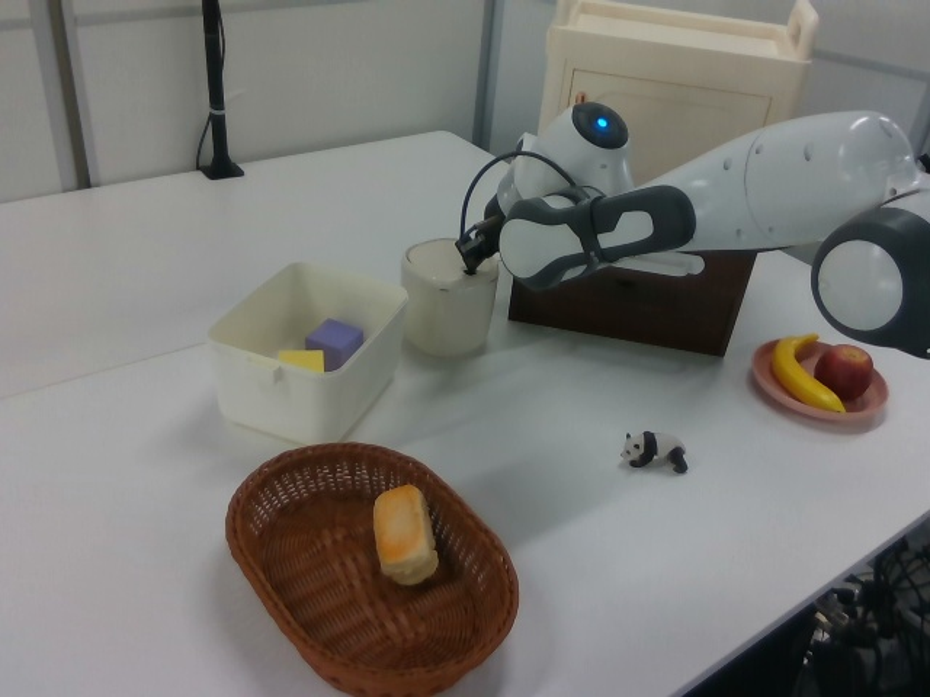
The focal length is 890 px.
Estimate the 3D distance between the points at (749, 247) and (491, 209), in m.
0.398
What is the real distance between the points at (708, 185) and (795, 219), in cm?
8.7
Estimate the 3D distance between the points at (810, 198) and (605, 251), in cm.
20.9
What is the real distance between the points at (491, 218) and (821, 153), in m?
0.491
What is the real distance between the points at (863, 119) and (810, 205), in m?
0.077
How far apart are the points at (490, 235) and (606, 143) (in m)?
0.238
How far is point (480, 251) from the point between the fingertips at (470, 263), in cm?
5.0
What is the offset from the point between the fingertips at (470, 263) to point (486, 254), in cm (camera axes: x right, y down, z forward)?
2.1, -0.5, -6.9
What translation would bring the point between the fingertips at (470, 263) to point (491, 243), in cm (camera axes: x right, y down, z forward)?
2.8, -1.7, -10.0
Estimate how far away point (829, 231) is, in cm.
74.4
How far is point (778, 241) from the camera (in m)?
0.784
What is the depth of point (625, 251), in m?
0.857
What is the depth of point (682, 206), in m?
0.804
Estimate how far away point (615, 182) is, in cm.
97.2
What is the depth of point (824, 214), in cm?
72.6
